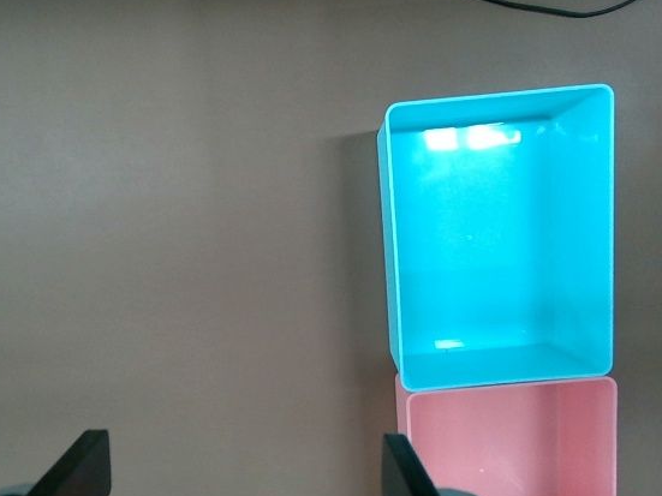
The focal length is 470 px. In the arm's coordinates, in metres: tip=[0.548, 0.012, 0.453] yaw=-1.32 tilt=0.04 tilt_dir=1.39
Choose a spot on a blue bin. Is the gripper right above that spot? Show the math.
Blue bin: at (388, 225)
Going straight down, the gripper lands at: (280, 285)
Gap right in the picture: about 0.129 m
Gap up in the picture: about 0.076 m
Picture right, in the arm's axes = (cos(yaw), sin(yaw)) = (cos(-1.32), sin(-1.32)) = (0.248, -0.969)
Picture up, in the arm's axes = (-sin(yaw), cos(yaw)) = (0.969, 0.248)
Move = gap right * picture right + gap up * picture up = 0.129 * (0.248, -0.969) + 0.076 * (0.969, 0.248) = (0.106, -0.106) m
Goal = tip + move = (0.548, 0.012) + (0.106, -0.106) = (0.654, -0.094) m
Length of the move = sqrt(0.106^2 + (-0.106)^2) = 0.150 m
Lined up (within 0.02 m)? 0.150 >= 0.02, so no
